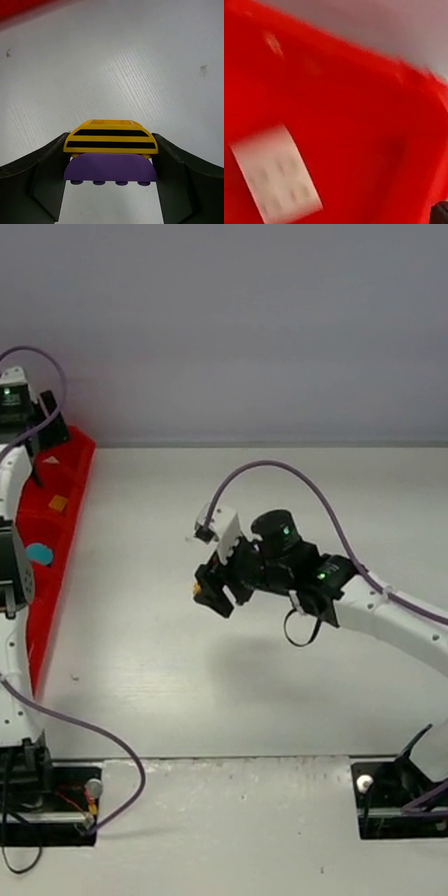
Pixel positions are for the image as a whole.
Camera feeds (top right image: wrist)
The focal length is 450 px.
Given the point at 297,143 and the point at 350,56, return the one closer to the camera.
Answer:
The point at 350,56.
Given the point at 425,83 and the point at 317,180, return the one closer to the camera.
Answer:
The point at 425,83.
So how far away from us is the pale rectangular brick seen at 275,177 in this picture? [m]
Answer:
0.232 meters.
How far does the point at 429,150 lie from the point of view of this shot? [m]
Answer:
0.237 meters.
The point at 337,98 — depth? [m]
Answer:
0.246 meters.
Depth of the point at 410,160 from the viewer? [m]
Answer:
0.248 meters.
